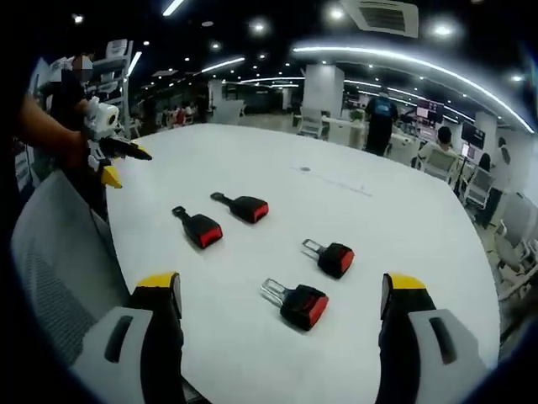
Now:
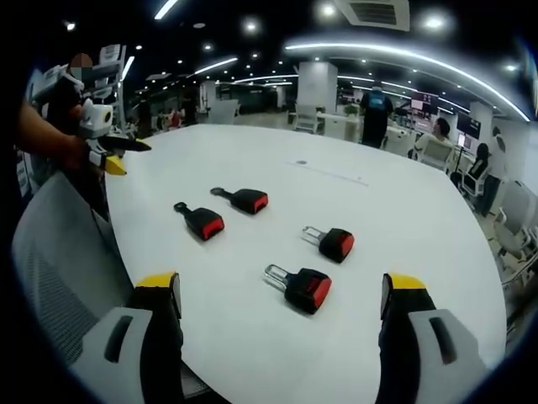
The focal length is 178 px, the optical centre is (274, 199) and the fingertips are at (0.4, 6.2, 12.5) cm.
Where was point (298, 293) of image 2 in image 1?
[294, 310]
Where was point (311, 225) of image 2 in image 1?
[311, 239]
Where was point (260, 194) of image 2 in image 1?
[260, 203]
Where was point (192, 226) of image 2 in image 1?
[190, 233]
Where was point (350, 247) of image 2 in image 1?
[350, 262]
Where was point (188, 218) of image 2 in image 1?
[186, 224]
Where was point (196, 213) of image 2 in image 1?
[194, 219]
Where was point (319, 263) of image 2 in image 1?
[317, 278]
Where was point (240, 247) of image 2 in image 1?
[238, 258]
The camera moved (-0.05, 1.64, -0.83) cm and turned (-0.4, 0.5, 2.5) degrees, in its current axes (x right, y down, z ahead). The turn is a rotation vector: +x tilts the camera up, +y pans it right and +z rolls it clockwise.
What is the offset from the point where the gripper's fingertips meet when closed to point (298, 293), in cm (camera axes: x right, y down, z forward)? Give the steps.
Match in image 1: (294, 310)
Lens distortion: too large to triangulate
Depth ≈ 18.4 cm
Right of the camera ≈ 2.8 cm
Down from the camera ≈ 10.9 cm
Offset = (right, down, depth) − fingertips = (2.8, 10.9, 18.4) − (0.4, 6.2, 12.5) = (2.4, 4.7, 5.9) cm
Is that point where the fingertips would close? no
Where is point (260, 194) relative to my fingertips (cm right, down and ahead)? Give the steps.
Match in image 1: (260, 203)
Lens distortion: small
Without the rotation = (260, 203) rotated by (0.4, -0.5, -2.5) degrees = (259, 202)
Parallax in y = 202 − 194 = 8 px, too small to triangulate
Depth ≈ 36.8 cm
Right of the camera ≈ -3.0 cm
Down from the camera ≈ -0.9 cm
Offset = (right, down, depth) − fingertips = (-3.0, -0.9, 36.8) − (0.4, 6.2, 12.5) = (-3.4, -7.1, 24.3) cm
Is that point where the fingertips would close? no
